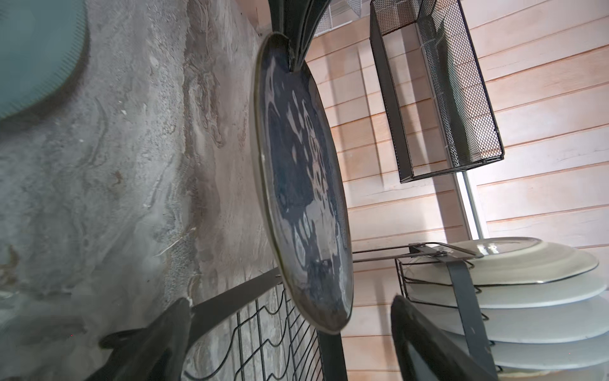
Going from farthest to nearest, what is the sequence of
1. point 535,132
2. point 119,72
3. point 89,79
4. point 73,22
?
point 535,132, point 119,72, point 89,79, point 73,22

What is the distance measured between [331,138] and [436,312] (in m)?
0.226

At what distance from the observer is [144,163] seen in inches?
7.06

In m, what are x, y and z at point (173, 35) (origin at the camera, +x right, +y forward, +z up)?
(-0.132, 0.243, 0.161)

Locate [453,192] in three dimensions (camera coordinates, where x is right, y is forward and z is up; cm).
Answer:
(37.0, 48.0, -1.2)

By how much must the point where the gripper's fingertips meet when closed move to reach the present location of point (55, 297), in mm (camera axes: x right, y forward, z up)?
(-125, 21, -6)

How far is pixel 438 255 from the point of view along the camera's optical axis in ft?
0.866

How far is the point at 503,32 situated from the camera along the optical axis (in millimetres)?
463

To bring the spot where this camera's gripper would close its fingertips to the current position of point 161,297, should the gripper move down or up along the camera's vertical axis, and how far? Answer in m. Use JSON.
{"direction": "down", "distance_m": 0.032}

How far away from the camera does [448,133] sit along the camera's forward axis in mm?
428

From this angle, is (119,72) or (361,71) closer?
(119,72)

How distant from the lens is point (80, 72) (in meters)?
0.148

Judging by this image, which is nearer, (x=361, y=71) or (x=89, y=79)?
(x=89, y=79)

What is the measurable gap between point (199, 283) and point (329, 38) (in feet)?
2.063

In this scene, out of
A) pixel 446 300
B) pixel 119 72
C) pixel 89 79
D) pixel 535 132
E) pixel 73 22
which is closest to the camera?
pixel 73 22

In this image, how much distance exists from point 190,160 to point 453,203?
21.34 inches

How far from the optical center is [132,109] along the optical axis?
17.9 cm

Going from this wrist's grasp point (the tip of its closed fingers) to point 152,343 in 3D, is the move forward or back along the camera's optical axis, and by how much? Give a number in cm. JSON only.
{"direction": "back", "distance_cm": 2.6}

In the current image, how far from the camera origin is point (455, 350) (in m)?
0.067

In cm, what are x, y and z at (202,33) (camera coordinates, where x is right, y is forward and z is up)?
(-12.2, 29.9, 20.2)

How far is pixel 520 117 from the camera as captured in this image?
0.452m

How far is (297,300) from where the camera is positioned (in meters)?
0.077

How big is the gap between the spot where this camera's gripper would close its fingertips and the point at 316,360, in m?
0.459

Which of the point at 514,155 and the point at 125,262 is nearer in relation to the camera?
the point at 125,262

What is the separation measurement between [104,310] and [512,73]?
2.434 feet

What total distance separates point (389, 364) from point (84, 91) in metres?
0.684

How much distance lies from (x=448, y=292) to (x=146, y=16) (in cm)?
41.2
